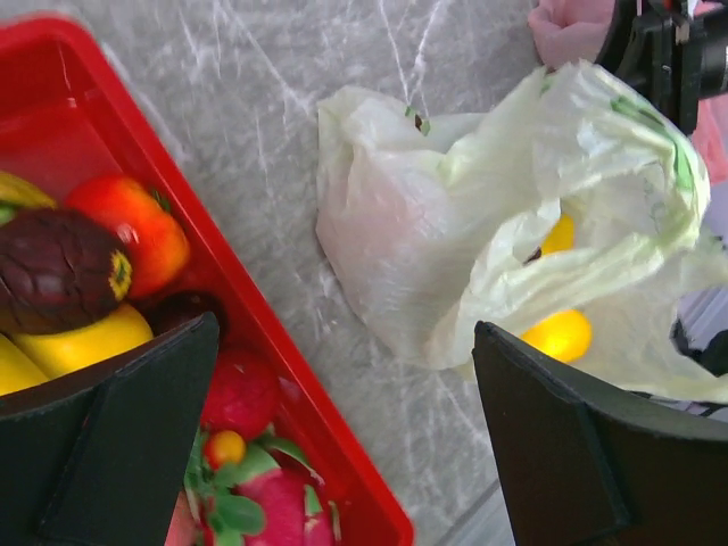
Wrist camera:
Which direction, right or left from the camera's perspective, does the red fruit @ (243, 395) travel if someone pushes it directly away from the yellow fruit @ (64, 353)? Right
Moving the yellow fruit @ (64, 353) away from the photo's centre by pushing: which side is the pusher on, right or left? Right
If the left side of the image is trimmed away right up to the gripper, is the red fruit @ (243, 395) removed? Yes
